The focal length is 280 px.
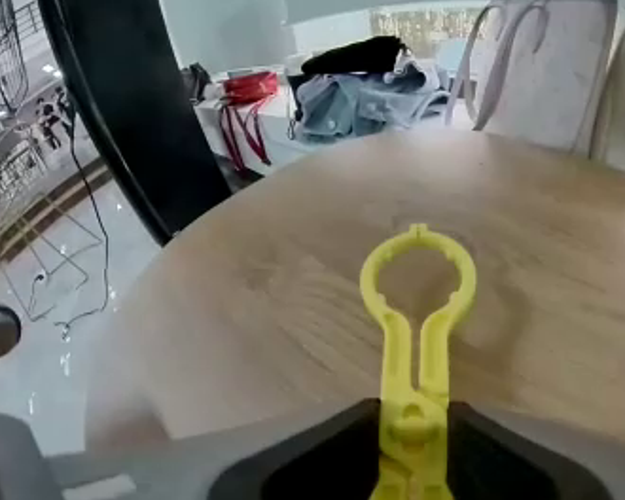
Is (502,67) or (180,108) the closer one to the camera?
(502,67)

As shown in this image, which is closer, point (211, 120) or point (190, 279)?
point (190, 279)

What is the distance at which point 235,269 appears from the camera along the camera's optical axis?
0.788 feet

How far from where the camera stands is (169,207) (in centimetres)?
126.3

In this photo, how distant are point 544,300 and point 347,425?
13.6 cm

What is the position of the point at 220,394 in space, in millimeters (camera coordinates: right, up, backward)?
(-57, -81, -161)

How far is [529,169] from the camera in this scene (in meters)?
0.228

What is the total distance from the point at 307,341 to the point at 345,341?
23 millimetres

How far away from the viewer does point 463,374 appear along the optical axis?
119mm

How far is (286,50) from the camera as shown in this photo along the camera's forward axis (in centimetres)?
94.8

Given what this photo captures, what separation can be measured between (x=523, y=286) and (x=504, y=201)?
9.7 centimetres

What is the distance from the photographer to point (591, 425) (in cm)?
7.3

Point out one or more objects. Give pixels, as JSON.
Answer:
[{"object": "yellow clip", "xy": [411, 353]}]

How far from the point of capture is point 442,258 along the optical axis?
0.589ft

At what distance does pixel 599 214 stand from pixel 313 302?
24.1 centimetres

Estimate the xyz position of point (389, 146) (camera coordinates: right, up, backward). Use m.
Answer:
(0.089, 0.130, -0.338)

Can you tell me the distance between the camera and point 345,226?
238 millimetres

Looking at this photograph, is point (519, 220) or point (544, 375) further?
point (519, 220)
